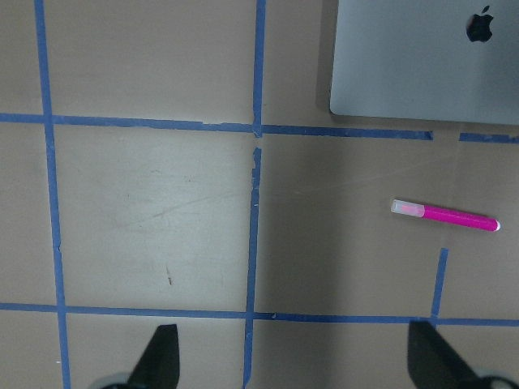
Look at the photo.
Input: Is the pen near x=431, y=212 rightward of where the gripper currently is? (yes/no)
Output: Yes
